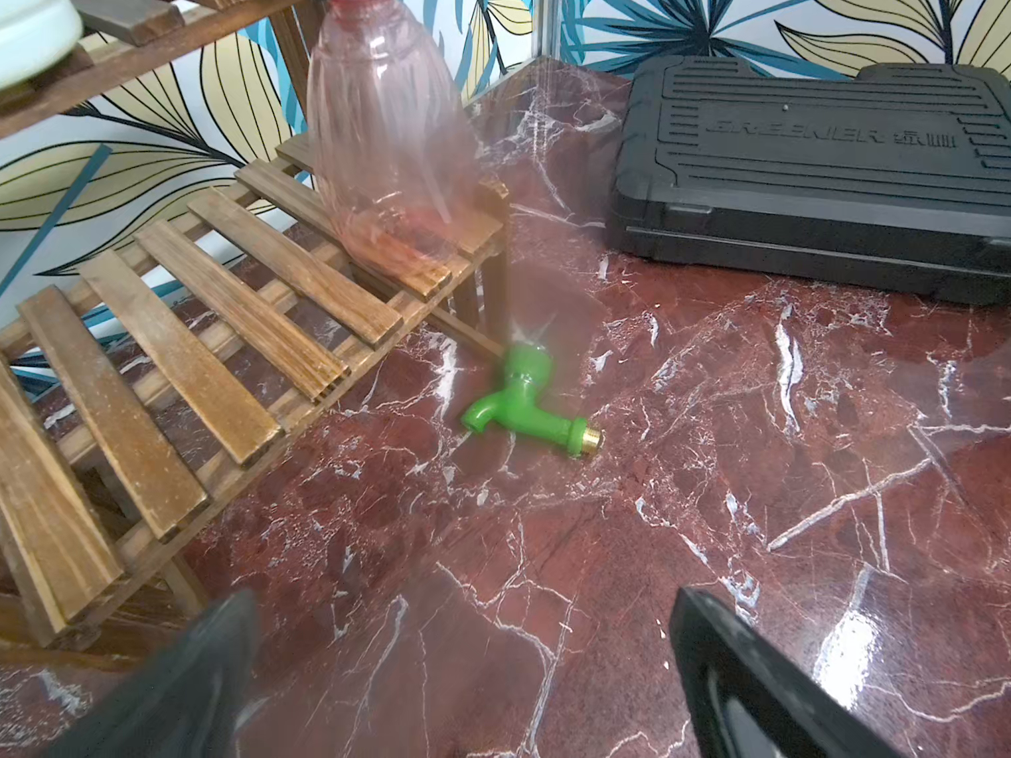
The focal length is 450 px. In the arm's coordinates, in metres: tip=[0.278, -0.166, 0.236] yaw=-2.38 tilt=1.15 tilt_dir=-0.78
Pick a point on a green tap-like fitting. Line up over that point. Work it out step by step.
Green tap-like fitting: pixel (509, 405)
Spot straight below the gripper: (494, 696)
Gap right in the image ≈ 0.023 m
Gap up in the image ≈ 0.177 m
Image right, in the arm's axes = (cos(yaw), sin(yaw)) = (cos(-2.38), sin(-2.38)) = (-0.724, -0.690)
Image up, in the arm's axes = (-sin(yaw), cos(yaw)) = (0.690, -0.724)
Move = gap right * image right + gap up * image up = 0.023 * (-0.724, -0.690) + 0.177 * (0.690, -0.724) = (0.105, -0.144) m
Target = tip + move = (0.278, -0.166) + (0.105, -0.144) = (0.383, -0.310) m
Distance to move = sqrt(0.105^2 + (-0.144)^2) = 0.178 m
Lined up before moving (within 0.02 m)? 0.178 >= 0.02, so no
